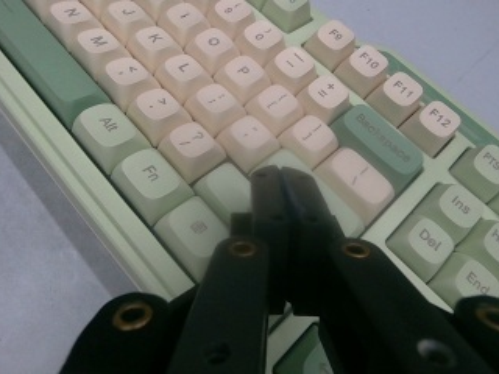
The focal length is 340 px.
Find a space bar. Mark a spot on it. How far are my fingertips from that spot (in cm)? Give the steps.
Where the fingertips would meet: at (277, 206), depth ≈ 11.2 cm
Space bar: at (66, 88), depth ≈ 11.7 cm
Forward = object depth - fingertip depth = 11.7 - 11.2 = 0.5 cm
Right of the fingertips ≈ -7.2 cm
Down from the fingertips ≈ -4.1 cm
Straight-line distance = √(forward² + right² + down²) = √(0.5² + (-7.2)² + (-4.1)²) = 8.3 cm
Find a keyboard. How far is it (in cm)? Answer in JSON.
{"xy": [159, 95], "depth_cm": 12.2}
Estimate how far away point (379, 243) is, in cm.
11.6
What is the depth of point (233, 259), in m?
0.07
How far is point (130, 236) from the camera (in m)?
0.10
